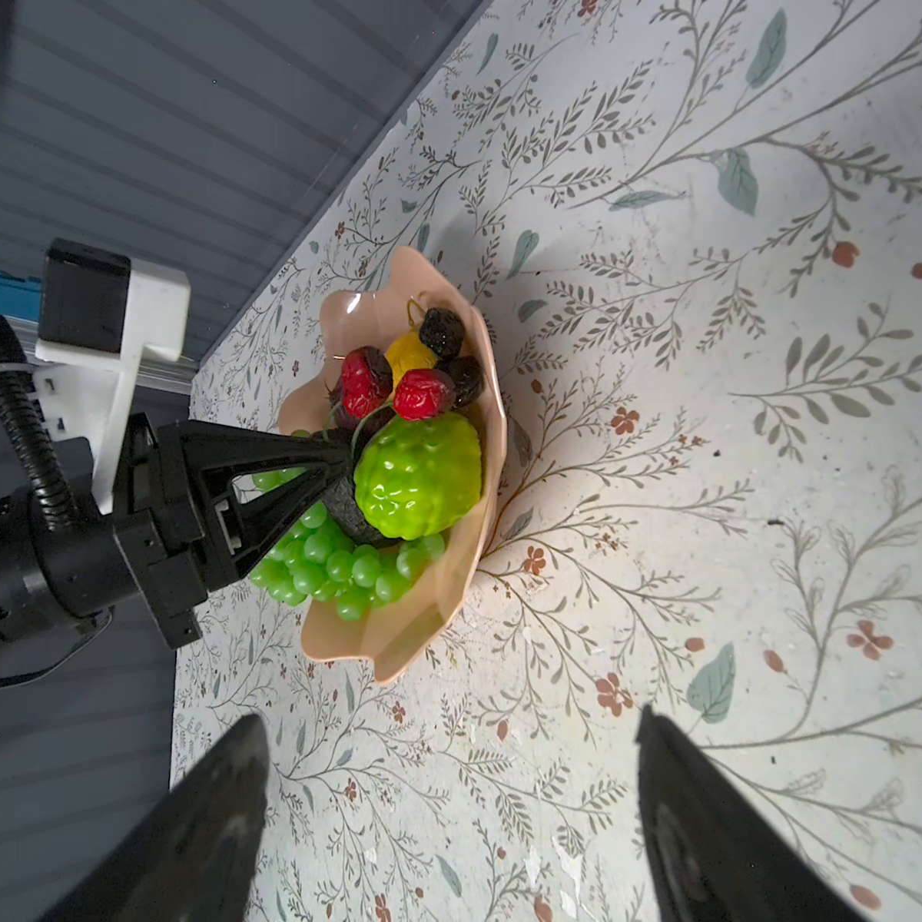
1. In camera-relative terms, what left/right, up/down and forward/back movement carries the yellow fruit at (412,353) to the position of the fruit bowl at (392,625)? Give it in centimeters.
left by 1.4; down by 15.8; forward by 1.4
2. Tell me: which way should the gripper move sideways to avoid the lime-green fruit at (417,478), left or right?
right
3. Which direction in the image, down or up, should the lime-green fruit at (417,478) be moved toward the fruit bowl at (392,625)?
down
